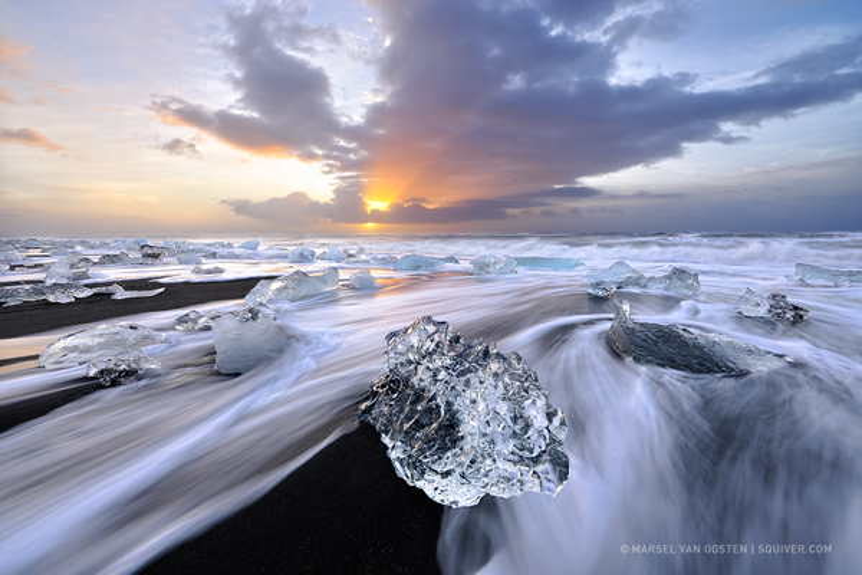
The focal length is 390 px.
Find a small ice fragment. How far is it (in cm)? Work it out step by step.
Location: (464, 419)
Edges: (388, 367), (565, 483)
Size in pixels = sqrt((565 - 388)**2 + (483 - 367)**2) = 212 px
Actual size ~ 58.0 cm
Distance = focal length * actual size / size in pixels = 390 * 58.0 / 212 = 106.7 cm
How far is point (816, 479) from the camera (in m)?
1.131
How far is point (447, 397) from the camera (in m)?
1.132
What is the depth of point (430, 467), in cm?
103.6
